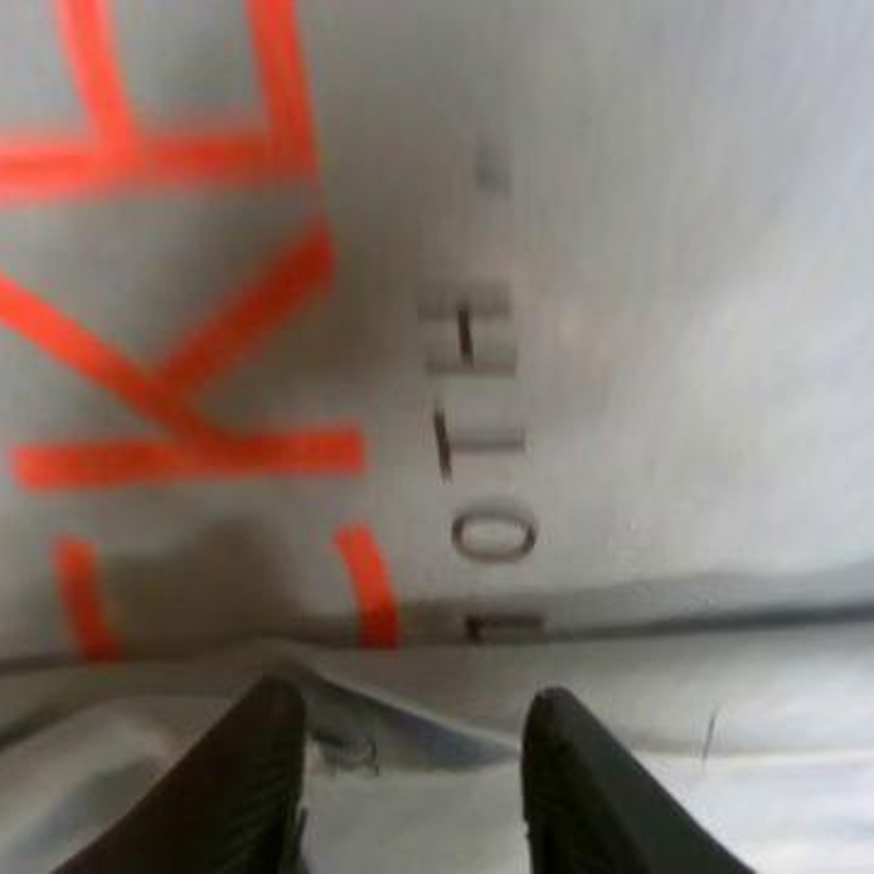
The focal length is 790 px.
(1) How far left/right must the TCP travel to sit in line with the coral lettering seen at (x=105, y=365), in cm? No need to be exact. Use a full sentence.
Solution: The lateral move that lines the hand up with the coral lettering seen at (x=105, y=365) is 5 cm to the left.
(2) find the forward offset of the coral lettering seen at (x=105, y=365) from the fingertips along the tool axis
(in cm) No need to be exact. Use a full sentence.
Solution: In the pointing direction, the distance still to close between the jaws and the coral lettering seen at (x=105, y=365) is 5 cm.
